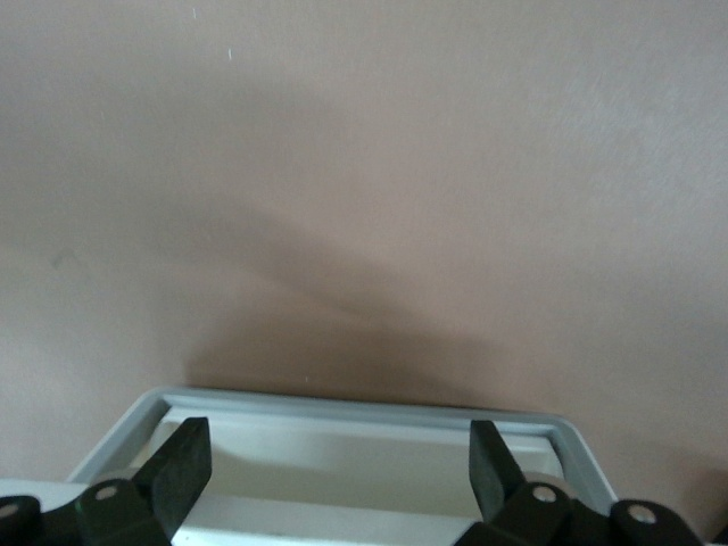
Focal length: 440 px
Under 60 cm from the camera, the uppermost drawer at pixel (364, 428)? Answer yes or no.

Yes

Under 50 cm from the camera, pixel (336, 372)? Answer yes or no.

Yes

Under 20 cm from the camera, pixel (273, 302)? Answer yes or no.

No

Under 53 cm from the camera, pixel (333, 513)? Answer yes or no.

Yes

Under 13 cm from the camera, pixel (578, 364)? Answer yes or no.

No

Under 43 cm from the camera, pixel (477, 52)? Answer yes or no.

Yes

